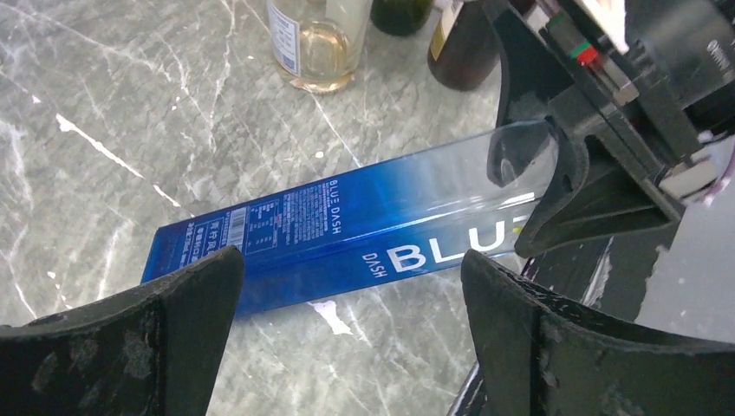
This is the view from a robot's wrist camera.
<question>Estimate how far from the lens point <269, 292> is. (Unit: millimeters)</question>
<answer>approximately 242 millimeters</answer>
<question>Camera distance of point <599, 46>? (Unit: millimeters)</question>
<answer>approximately 136 millimeters</answer>
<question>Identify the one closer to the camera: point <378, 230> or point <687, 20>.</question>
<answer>point <687, 20></answer>
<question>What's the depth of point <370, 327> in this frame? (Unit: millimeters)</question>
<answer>approximately 318 millimeters</answer>
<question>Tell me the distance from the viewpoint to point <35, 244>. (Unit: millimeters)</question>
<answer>approximately 297 millimeters</answer>
